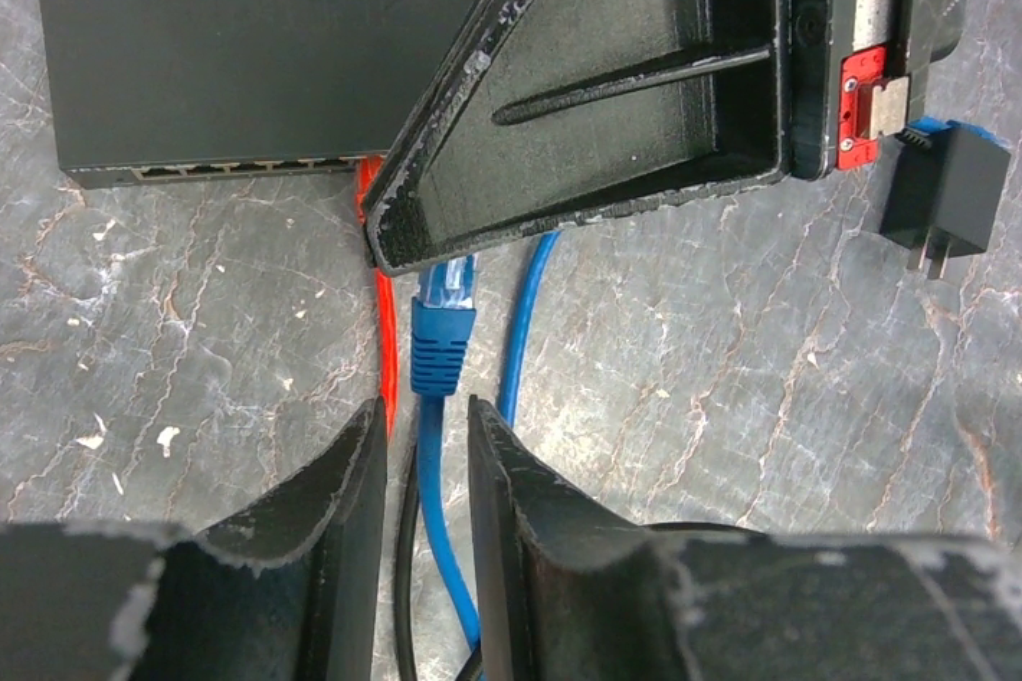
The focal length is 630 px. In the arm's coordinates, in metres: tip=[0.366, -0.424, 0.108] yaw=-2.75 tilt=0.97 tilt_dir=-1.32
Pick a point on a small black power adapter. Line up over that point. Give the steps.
Small black power adapter: pixel (944, 185)
Spot straight below the gripper: (382, 404)
Gap right in the image ≈ 0.247 m
Gap up in the image ≈ 0.095 m
Image right, in the arm's axes = (cos(yaw), sin(yaw)) = (cos(-2.75), sin(-2.75)) = (-0.924, -0.382)
Image up, in the arm's axes = (-sin(yaw), cos(yaw)) = (0.382, -0.924)
Move = gap right × image right + gap up × image up = 0.247 × (-0.924, -0.382) + 0.095 × (0.382, -0.924) = (-0.192, -0.182) m
Target = tip + move = (0.366, -0.424) + (-0.192, -0.182) = (0.174, -0.606) m
Distance to move = √((-0.192)² + (-0.182)²) = 0.265 m
Already lined up (within 0.02 m)? 0.265 ≥ 0.02, so no
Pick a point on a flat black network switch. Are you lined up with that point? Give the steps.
Flat black network switch: pixel (219, 77)
Spot straight below the gripper: (382, 404)
Gap right in the image ≈ -0.059 m
Gap up in the image ≈ 0.110 m
Image right, in the arm's axes = (cos(yaw), sin(yaw)) = (cos(-2.75), sin(-2.75)) = (-0.924, -0.382)
Image up, in the arm's axes = (-sin(yaw), cos(yaw)) = (0.382, -0.924)
Move = gap right × image right + gap up × image up = -0.059 × (-0.924, -0.382) + 0.110 × (0.382, -0.924) = (0.097, -0.079) m
Target = tip + move = (0.366, -0.424) + (0.097, -0.079) = (0.463, -0.503) m
Distance to move = √(0.097² + (-0.079)²) = 0.125 m
Lined up (within 0.02 m)? 0.125 ≥ 0.02, so no
